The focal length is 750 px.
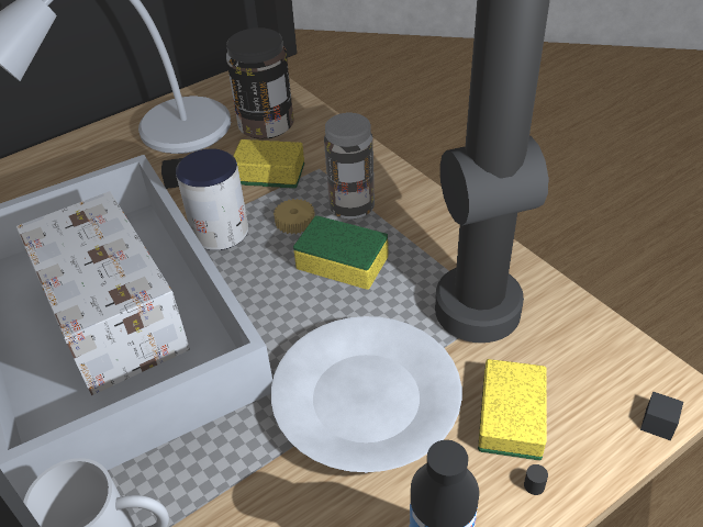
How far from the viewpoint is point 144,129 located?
1123 mm

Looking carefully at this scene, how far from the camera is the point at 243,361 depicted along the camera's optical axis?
2.380 feet

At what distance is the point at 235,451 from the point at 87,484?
0.144 metres

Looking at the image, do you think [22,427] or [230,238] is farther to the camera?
[230,238]

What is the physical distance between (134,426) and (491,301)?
38.4cm

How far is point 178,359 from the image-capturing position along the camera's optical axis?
0.813 m

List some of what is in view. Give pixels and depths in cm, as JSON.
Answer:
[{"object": "sponge", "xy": [341, 251], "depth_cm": 87.4}, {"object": "plate", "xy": [366, 394], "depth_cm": 76.8}, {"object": "bottle", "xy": [444, 489], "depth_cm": 55.1}, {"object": "jar", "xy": [259, 82], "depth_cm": 104.9}]

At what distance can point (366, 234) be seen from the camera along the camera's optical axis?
0.894 m

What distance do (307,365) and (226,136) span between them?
18.74 inches

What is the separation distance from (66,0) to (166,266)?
0.449 m

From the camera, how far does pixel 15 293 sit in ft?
2.942

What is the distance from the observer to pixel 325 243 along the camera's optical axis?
886 millimetres

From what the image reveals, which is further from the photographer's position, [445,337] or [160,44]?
[160,44]

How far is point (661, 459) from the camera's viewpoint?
71.1cm

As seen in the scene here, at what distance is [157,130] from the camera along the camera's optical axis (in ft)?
3.673

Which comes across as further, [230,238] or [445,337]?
[230,238]

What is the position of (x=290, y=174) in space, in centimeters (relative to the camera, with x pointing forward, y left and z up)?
(100.9, 8.3, 12.1)

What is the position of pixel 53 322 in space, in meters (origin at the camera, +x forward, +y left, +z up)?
(0.860, 0.348, -0.069)
